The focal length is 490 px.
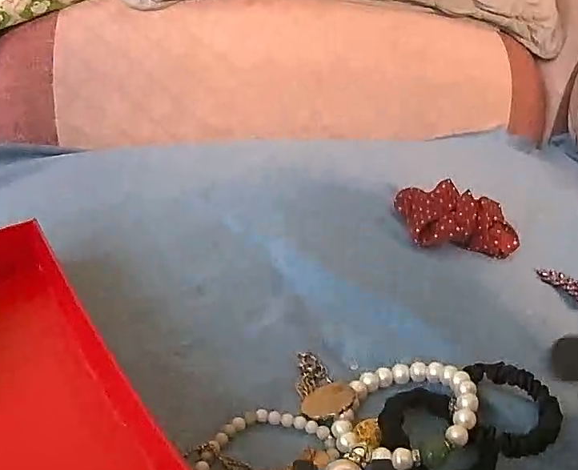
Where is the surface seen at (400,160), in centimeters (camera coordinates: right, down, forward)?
(12.3, -8.7, 54.5)

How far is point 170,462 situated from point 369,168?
1.326ft

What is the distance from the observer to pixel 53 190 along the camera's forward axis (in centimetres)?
41.2

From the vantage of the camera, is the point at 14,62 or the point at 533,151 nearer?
the point at 14,62

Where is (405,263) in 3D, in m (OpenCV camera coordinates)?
(0.081, 0.019, 0.340)

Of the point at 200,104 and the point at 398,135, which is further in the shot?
the point at 398,135

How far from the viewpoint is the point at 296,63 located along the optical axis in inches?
23.51

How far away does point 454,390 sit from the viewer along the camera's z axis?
20.7cm

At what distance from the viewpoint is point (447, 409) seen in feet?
0.69

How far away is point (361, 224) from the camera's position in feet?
1.27

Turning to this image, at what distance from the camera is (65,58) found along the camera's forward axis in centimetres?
51.4

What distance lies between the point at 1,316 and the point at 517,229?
16.28 inches

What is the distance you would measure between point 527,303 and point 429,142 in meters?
0.37

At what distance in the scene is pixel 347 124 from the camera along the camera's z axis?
0.64m

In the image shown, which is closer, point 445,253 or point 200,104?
point 445,253

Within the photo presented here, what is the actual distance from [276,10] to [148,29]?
0.16 metres

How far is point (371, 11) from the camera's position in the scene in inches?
24.69
